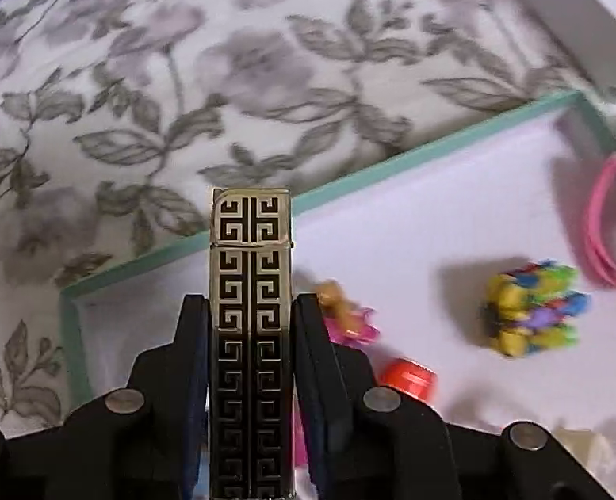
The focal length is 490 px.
**Question:** Given 0.2 m, is the gold-and-black patterned lighter at (x=251, y=337) nearer the camera than that?
**Answer:** yes

**Question:** Given 0.1 m, is the white tray at (x=432, y=247) nearer the camera than that?
**Answer:** no

**Question:** Given 0.43 m, is the colourful toy at (x=533, y=310) nearer the camera than that?
**Answer:** yes

**Question:** Given 0.2 m, is point (x=522, y=91) nearer the camera than that?
**Answer:** no

**Question:** Given 0.4 m, is point (x=499, y=23) nearer the camera than that?
**Answer:** yes

